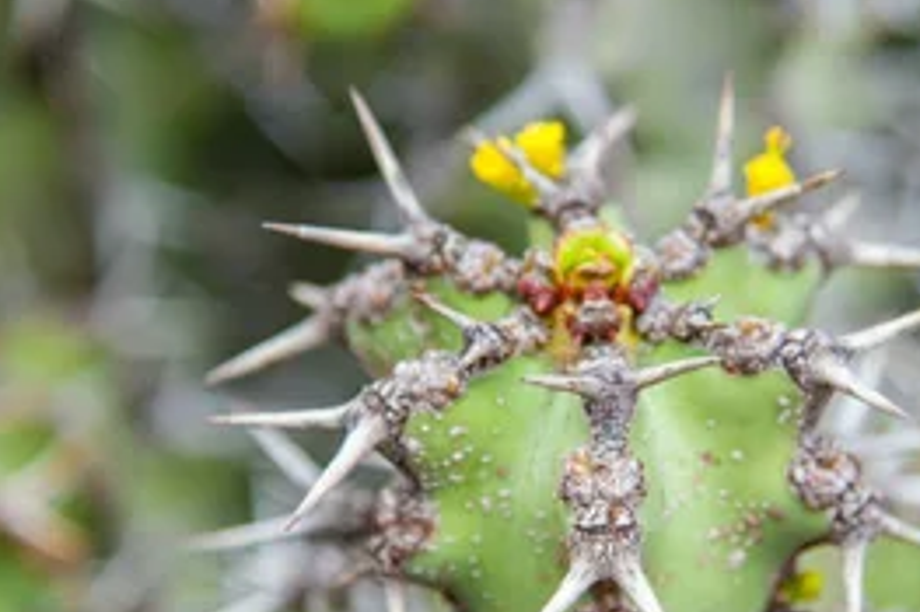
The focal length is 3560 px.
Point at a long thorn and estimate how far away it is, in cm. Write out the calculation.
Location: (341, 239)
Edges: (264, 225), (407, 250)
Size in the image = sqrt((407 - 264)^2 + (250 - 225)^2) = 145 px
True size: about 1.1 cm
Depth = focal length * true size / size in the image = 3560 * 1.1 / 145 = 27.0 cm
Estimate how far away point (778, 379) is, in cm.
26.3
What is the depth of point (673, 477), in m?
0.27
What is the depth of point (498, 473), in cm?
26.4
